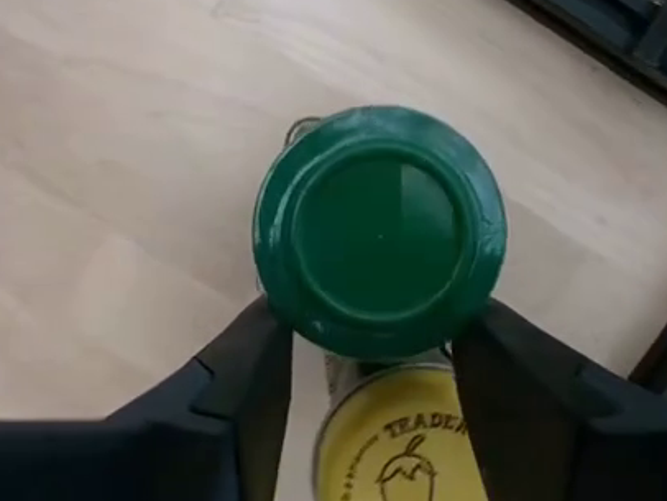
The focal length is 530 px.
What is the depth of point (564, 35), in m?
0.205
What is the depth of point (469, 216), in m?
0.087
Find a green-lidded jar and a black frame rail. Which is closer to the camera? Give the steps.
Green-lidded jar: at (380, 220), depth ≈ 8.7 cm
Black frame rail: at (654, 36), depth ≈ 18.3 cm
Comparison: 8.7 < 18.3
Answer: green-lidded jar
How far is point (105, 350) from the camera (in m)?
0.224
